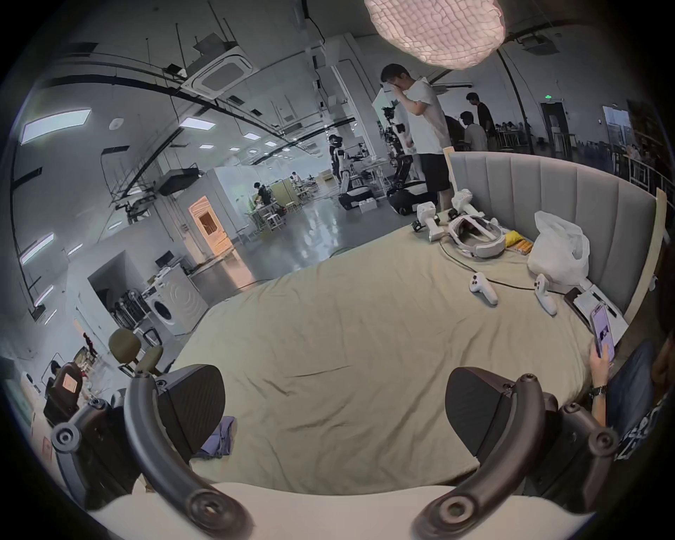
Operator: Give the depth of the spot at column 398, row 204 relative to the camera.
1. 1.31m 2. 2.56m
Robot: 2
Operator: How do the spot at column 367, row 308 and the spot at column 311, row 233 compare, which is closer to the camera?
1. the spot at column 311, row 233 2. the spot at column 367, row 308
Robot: 2
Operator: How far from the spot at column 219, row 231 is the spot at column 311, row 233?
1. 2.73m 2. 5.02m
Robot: 2
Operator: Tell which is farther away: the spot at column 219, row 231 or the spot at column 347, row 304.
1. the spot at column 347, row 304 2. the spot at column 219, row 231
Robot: 2
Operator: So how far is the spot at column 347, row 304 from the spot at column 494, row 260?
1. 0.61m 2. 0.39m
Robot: 1
